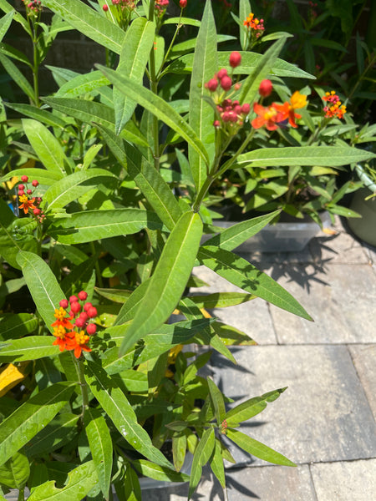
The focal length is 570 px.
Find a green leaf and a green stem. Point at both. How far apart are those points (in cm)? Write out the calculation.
Green leaf: pixel (243, 67), depth ≈ 63.6 cm
Green stem: pixel (82, 385), depth ≈ 63.7 cm
Gap across the image ≈ 39.7 cm
Depth gap = 63.7 − 63.6 = 0.1 cm
Straight-line distance = √(gap across the image² + depth gap²) = √(39.7² + 0.1²) = 39.7 cm
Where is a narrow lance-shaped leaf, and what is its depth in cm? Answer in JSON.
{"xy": [167, 279], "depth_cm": 51.5}
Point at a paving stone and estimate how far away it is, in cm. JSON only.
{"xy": [238, 313], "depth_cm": 113.1}
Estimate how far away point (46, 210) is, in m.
0.65
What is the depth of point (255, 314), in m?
1.13
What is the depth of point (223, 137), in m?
0.54
